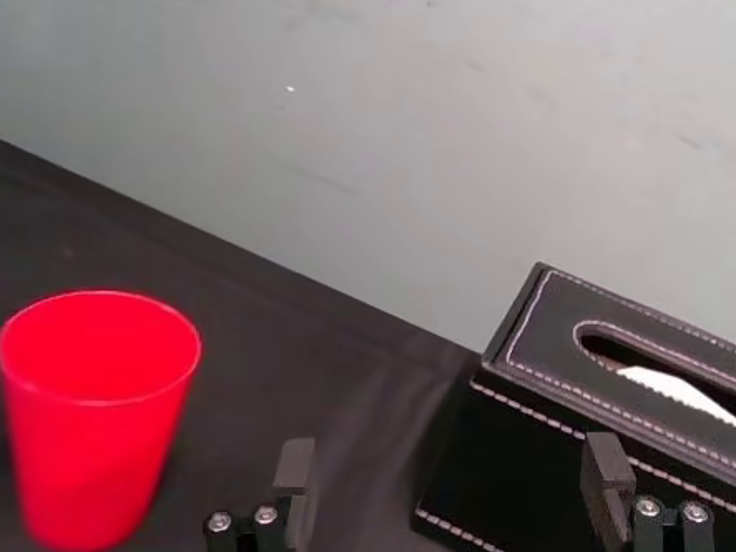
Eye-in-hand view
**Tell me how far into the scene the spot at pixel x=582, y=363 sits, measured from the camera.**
Looks like 275mm.

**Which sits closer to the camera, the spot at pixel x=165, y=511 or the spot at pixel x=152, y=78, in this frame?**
The spot at pixel x=165, y=511 is in front.

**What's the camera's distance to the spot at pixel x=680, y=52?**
It's about 585mm away.

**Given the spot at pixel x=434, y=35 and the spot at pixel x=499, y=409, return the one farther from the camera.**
The spot at pixel x=434, y=35 is the more distant one.

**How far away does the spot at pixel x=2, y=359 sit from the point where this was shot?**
Roughly 212mm from the viewpoint.

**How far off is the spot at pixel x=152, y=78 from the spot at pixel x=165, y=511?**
Roughly 645mm in a straight line.

